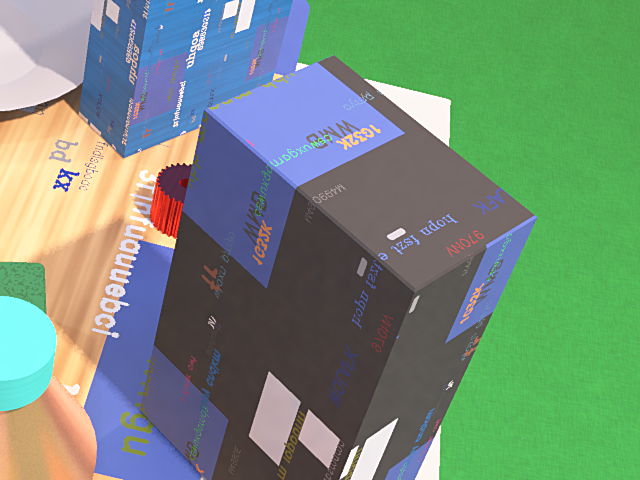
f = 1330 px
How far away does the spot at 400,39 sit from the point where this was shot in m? Approx. 1.904 m
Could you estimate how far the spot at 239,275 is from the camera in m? Approx. 0.465 m
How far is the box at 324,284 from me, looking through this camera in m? Approx. 0.434 m
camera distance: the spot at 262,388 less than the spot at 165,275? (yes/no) Yes
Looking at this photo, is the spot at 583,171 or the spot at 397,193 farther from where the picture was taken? The spot at 583,171
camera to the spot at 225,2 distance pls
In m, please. Approx. 0.637 m
